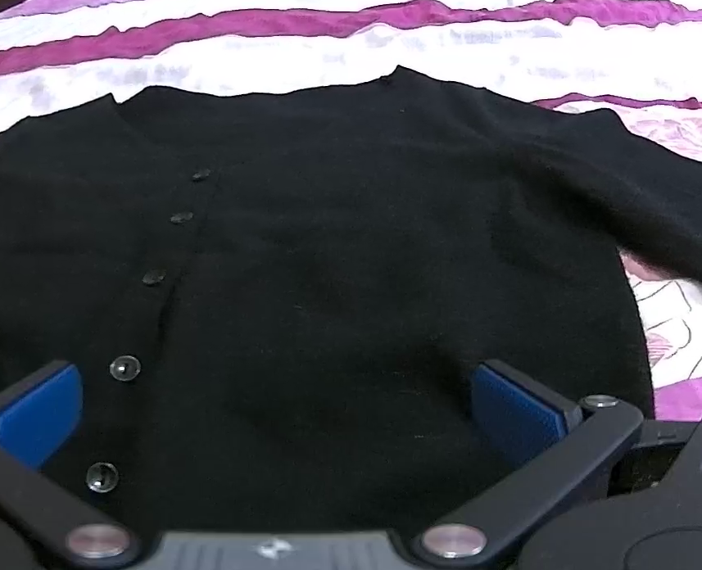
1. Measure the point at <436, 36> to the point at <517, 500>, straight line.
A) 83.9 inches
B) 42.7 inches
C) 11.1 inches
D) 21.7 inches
D) 21.7 inches
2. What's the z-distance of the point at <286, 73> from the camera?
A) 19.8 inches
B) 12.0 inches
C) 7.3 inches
A) 19.8 inches
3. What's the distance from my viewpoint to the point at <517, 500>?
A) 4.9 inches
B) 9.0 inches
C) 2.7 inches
C) 2.7 inches
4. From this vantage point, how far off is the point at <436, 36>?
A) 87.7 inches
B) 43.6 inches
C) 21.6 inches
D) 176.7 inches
C) 21.6 inches
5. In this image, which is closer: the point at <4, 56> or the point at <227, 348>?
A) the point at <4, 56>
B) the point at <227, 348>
B) the point at <227, 348>
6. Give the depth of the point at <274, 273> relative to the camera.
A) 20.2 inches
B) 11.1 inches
B) 11.1 inches
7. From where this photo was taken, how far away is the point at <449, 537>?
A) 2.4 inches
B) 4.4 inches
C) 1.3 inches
A) 2.4 inches
